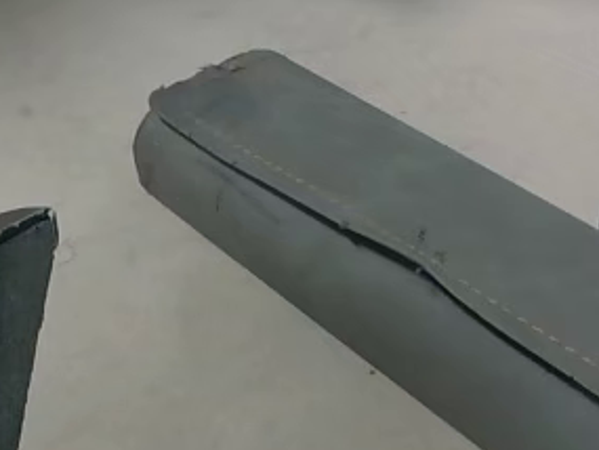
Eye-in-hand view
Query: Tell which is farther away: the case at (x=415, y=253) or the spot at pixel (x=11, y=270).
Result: The case at (x=415, y=253)
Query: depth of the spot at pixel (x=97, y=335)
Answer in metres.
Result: 0.189m
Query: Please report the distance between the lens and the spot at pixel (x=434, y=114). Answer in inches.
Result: 10.4in
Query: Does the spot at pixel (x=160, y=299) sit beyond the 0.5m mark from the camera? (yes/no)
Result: No
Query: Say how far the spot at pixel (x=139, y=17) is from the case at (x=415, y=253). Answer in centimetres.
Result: 16.6cm
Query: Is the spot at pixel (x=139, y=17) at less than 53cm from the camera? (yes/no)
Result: Yes
